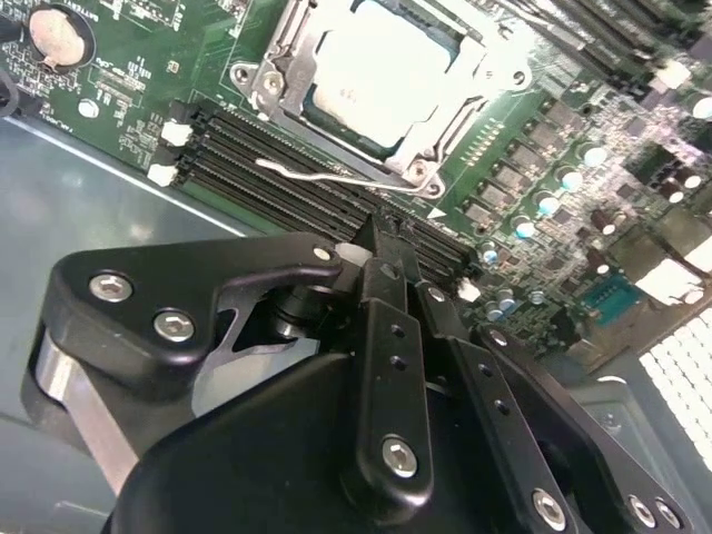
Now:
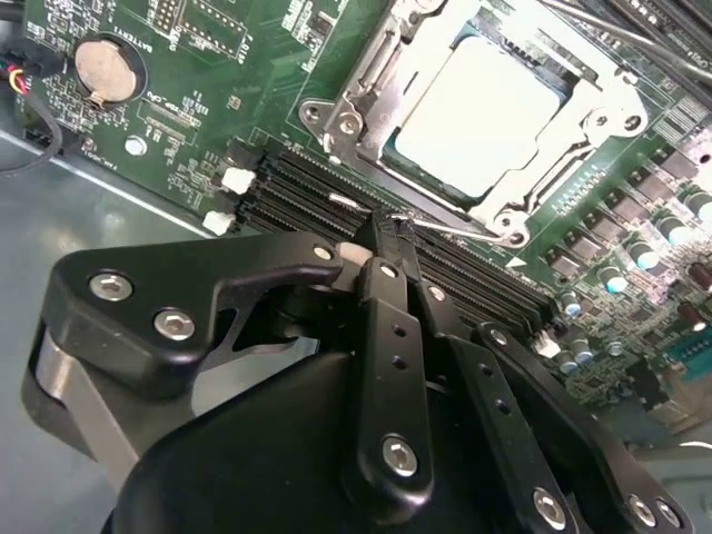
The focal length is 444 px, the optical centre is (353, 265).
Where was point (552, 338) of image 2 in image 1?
[472, 283]
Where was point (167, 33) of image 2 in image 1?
[110, 4]
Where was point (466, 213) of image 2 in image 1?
[383, 164]
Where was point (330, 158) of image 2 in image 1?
[259, 115]
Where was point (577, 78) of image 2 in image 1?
[463, 36]
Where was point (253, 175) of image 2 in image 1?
[190, 129]
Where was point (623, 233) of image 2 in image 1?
[526, 181]
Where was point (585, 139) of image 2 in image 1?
[478, 93]
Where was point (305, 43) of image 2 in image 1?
[230, 11]
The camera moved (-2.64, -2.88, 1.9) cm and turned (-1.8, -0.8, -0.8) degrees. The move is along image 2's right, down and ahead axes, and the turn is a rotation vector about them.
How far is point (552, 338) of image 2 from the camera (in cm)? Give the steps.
Match in image 1: (472, 283)
Lens distortion: small
With the camera's turn undone = (472, 283) rotated by (1.8, 0.8, 0.8) degrees = (478, 271)
Parallax in x = 478 − 552 = -74 px
Pixels from centre = 478 − 353 = 125 px
Depth = (focal length × move right − pixels from centre × move ahead) / parallax = (444 × (-2.64) − 125 × 1.9) / (-74) = (-1172.16 − 237.5) / (-74) = -1409.66 / (-74) = 19.0 cm
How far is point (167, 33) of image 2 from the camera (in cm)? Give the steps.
Match in image 1: (110, 4)
Lens distortion: small
With the camera's turn undone = (110, 4) rotated by (1.8, 0.8, 0.8) degrees = (117, -16)
Parallax in x = 117 − 167 = -50 px
Pixels from centre = 117 − 353 = -236 px
Depth = (focal length × move right − pixels from centre × move ahead) / parallax = (444 × (-2.64) − (-236) × 1.9) / (-50) = (-1172.16 − (-448.4)) / (-50) = -723.76 / (-50) = 14.5 cm
